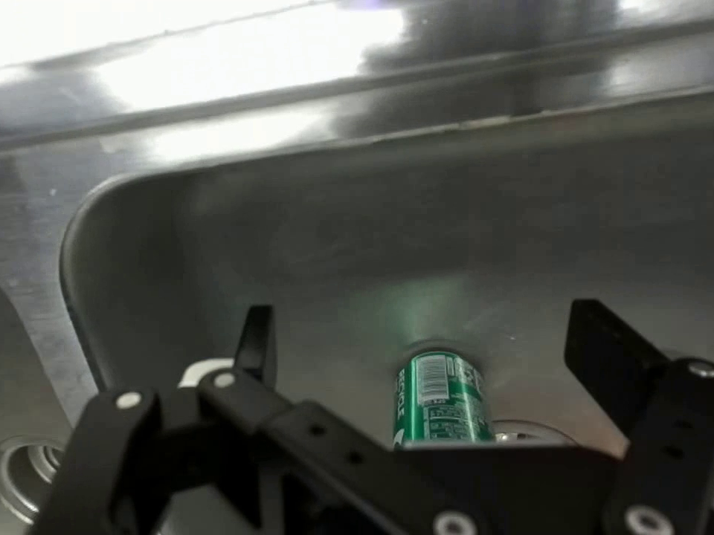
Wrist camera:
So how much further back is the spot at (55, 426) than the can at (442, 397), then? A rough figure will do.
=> 10 cm
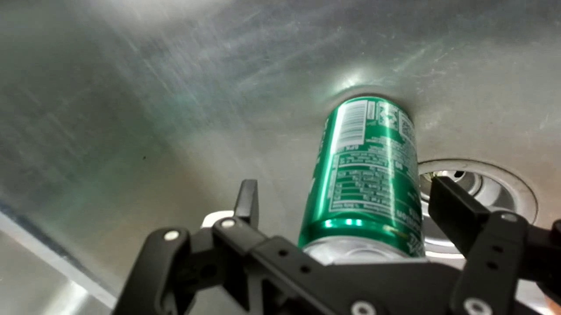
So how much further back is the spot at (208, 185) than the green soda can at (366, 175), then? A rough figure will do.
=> 10 cm
